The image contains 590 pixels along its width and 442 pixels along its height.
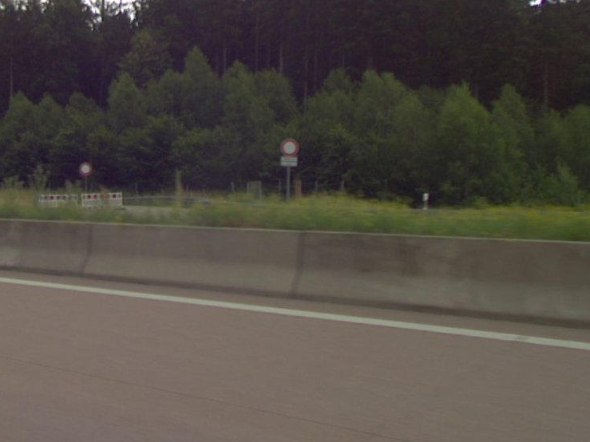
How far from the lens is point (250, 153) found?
65927 millimetres

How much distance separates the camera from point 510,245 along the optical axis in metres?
9.16

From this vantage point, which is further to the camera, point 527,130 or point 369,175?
point 527,130

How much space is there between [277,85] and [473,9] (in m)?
19.7

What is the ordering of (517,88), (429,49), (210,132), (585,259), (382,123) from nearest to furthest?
(585,259), (382,123), (210,132), (517,88), (429,49)

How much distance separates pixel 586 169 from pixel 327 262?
5617cm

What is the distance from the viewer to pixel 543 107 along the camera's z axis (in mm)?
79125

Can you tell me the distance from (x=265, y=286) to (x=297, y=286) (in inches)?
16.6

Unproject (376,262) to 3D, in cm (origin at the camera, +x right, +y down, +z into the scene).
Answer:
(89, 46, 977)

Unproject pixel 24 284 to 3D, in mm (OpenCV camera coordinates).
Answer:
(-3830, 917, 10980)

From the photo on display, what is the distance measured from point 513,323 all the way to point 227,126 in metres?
62.0

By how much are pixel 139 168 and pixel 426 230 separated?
5806cm

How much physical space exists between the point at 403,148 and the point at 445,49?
2599cm

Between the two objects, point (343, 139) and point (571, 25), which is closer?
point (343, 139)

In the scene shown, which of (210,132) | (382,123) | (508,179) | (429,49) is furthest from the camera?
(429,49)

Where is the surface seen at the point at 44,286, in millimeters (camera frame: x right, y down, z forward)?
(-3460, 919, 10779)

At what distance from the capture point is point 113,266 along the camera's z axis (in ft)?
37.8

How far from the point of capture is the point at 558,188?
56252 mm

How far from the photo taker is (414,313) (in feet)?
30.4

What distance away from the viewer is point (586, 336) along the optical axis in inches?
325

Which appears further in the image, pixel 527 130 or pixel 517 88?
pixel 517 88

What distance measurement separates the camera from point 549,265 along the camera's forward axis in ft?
29.5

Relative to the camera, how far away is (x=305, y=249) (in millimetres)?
10232
